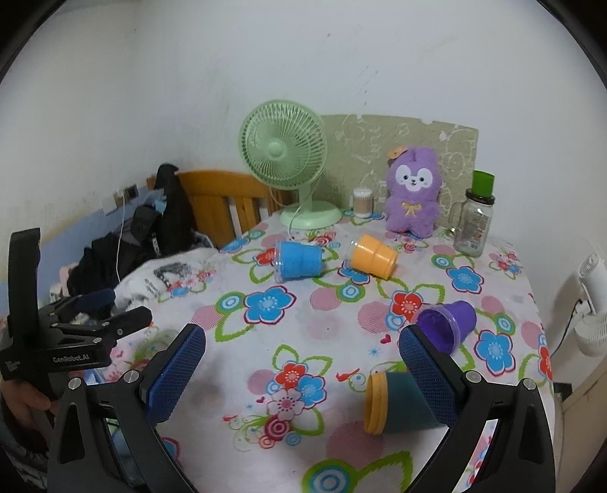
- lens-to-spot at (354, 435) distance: 18.7 centimetres
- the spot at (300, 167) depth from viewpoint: 48.6 centimetres
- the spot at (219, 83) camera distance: 63.4 centimetres
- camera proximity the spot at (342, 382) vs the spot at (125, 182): the spot at (342, 382)
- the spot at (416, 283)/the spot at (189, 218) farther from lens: the spot at (189, 218)
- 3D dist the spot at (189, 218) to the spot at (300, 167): 73.9 centimetres
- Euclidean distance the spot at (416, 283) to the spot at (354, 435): 28.1 centimetres
